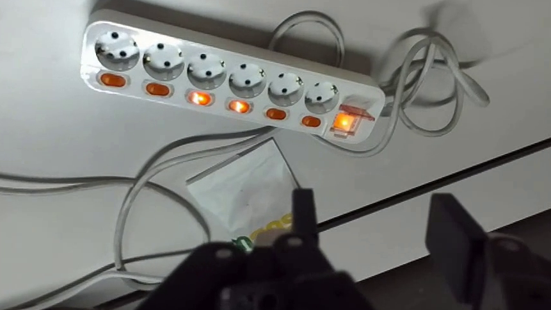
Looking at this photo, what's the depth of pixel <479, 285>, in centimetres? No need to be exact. ~13 cm
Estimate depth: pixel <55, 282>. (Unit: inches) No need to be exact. ~25 in
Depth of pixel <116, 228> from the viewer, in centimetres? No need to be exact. ~61 cm
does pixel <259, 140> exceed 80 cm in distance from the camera no
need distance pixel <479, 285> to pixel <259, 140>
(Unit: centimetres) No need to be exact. ~46 cm
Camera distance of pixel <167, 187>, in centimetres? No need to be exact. ~59 cm
